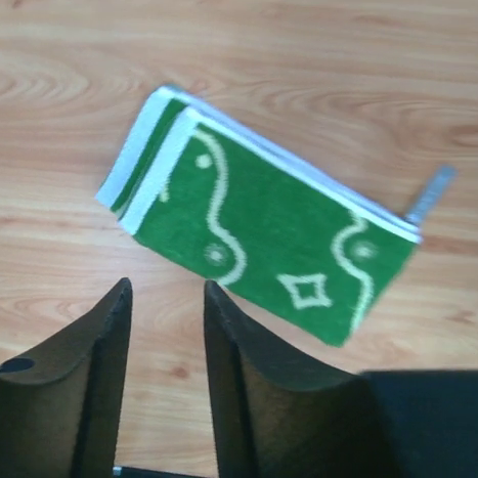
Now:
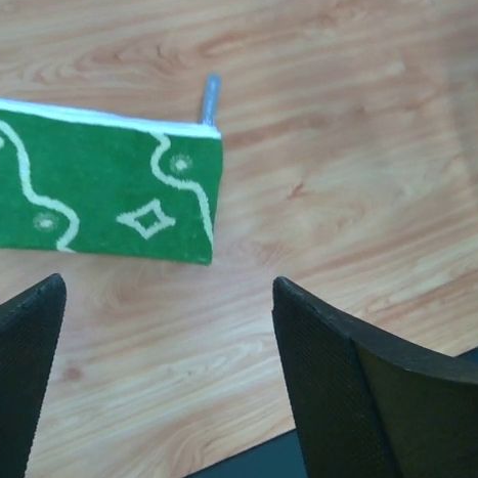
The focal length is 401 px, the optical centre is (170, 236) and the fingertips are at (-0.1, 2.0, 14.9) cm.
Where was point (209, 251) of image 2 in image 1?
[346, 339]
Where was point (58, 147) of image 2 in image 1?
[257, 189]
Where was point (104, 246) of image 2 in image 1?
[258, 299]
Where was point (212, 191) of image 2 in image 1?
[378, 290]
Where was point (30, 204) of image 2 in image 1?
[208, 231]
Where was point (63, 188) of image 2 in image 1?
[244, 229]
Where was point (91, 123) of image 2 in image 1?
[299, 178]
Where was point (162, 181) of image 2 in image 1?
[336, 260]
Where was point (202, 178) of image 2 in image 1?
[376, 273]
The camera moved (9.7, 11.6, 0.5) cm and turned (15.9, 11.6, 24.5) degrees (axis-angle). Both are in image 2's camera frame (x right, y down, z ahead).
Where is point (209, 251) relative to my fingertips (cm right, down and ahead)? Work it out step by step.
Match in image 1: (346, 339)
Lens distortion: small
With the camera's turn undone = (346, 339) rotated by (-15.9, -11.6, -24.5) degrees = (318, 383)
Disparity in y = 383 - 251 = 132 px
Pixels from centre = 383 - 236 = 147 px
Depth = (focal length * move down - pixels from centre * move ahead) / disparity = (401 * 11.6 - 147 * 0.5) / 132 = (4651.6 - 73.5) / 132 = 4578.1 / 132 = 34.7 cm
Right of the camera = (x - centre x) * depth / focal length = (209 - 170) * 34.7 / 401 = 3.4 cm
Down from the camera = (y - centre y) * depth / focal length = (251 - 236) * 34.7 / 401 = 1.3 cm
Offset = (right, down, depth) - fingertips = (3.4, 1.3, 34.7) - (-0.1, 2.0, 14.9) = (3.5, -0.7, 19.8) cm
If I closed now, would that point be between the fingertips? no
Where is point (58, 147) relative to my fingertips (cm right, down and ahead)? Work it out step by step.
Match in image 1: (257, 189)
Lens distortion: small
With the camera's turn undone = (257, 189) rotated by (-15.9, -11.6, -24.5) degrees = (173, 284)
Disparity in y = 284 - 147 = 137 px
Pixels from centre = 284 - 236 = 48 px
Depth = (focal length * move down - pixels from centre * move ahead) / disparity = (401 * 11.6 - 48 * 0.5) / 137 = (4651.6 - 24) / 137 = 4627.6 / 137 = 33.8 cm
Right of the camera = (x - centre x) * depth / focal length = (58 - 170) * 33.8 / 401 = -9.4 cm
Down from the camera = (y - centre y) * depth / focal length = (147 - 236) * 33.8 / 401 = -7.5 cm
Offset = (right, down, depth) - fingertips = (-9.4, -7.5, 33.8) - (-0.1, 2.0, 14.9) = (-9.3, -9.5, 18.9) cm
If I closed now, would that point be between the fingertips? no
